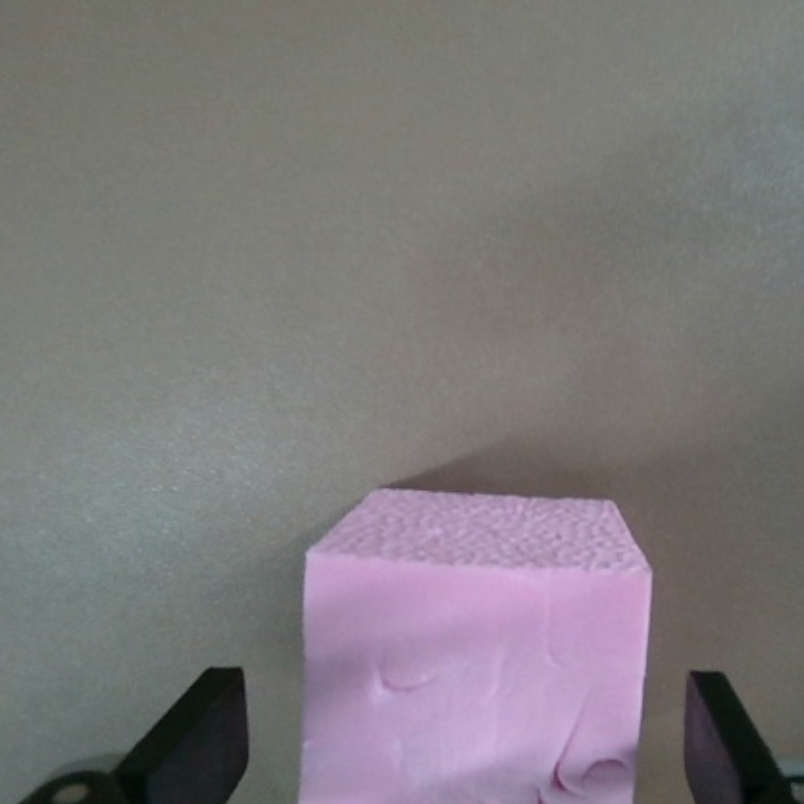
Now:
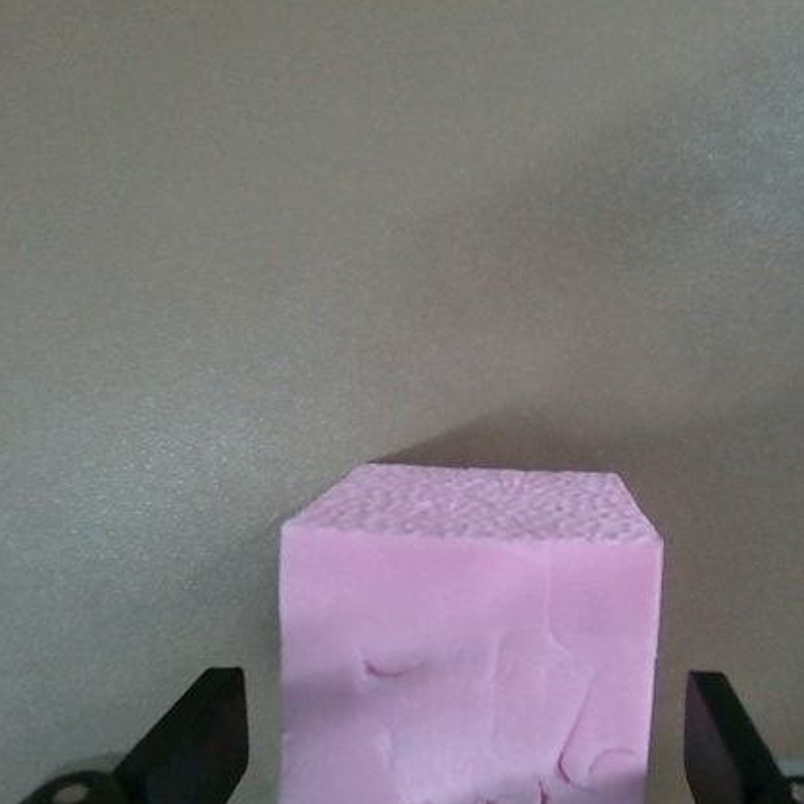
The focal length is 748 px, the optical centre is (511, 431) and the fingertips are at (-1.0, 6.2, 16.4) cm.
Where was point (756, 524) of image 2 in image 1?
[744, 550]
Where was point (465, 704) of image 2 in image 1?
[470, 717]
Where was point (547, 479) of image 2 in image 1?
[547, 507]
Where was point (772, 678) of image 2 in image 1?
[757, 694]
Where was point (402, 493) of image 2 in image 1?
[414, 520]
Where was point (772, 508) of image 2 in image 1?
[758, 536]
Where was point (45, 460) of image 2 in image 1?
[78, 481]
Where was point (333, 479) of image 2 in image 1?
[349, 504]
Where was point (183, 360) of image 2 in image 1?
[209, 389]
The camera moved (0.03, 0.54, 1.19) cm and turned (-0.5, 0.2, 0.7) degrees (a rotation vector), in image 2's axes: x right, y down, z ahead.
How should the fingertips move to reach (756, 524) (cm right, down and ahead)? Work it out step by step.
Same point in image 1: (744, 550)
Lens distortion: small
Without the rotation = (744, 550) rotated by (0.5, -0.2, -0.7) degrees = (742, 540)
Parallax in y = 540 - 524 = 16 px
Pixels from centre = 540 - 431 = 109 px
Depth = (focal length · move down - pixels from centre · move ahead) / parallax = (748 · 0.54 - 109 · 1.19) / 16 = (403.92 - 129.71) / 16 = 274.21 / 16 = 17.1 cm
Right of the camera = (x - centre x) · depth / focal length = (756 - 511) · 17.1 / 748 = 5.6 cm
Down from the camera = (y - centre y) · depth / focal length = (524 - 431) · 17.1 / 748 = 2.1 cm
From the fingertips = (right, down, depth) - fingertips = (5.6, 2.1, 17.1) - (-1.0, 6.2, 16.4) = (6.6, -4.1, 0.7) cm
Between the fingers? no
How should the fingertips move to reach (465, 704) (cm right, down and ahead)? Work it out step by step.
Same point in image 1: (470, 717)
Lens distortion: small
Without the rotation = (470, 717) rotated by (0.5, -0.2, -0.7) degrees = (471, 710)
Parallax in x = 471 - 465 = 6 px, too small to triangulate
Estimated depth ≈ 11.8 cm
Right of the camera = (x - centre x) · depth / focal length = (465 - 511) · 11.8 / 748 = -0.7 cm
Down from the camera = (y - centre y) · depth / focal length = (704 - 431) · 11.8 / 748 = 4.3 cm
From the fingertips = (right, down, depth) - fingertips = (-0.7, 4.3, 11.8) - (-1.0, 6.2, 16.4) = (0.3, -1.9, -4.6) cm
Between the fingers? no
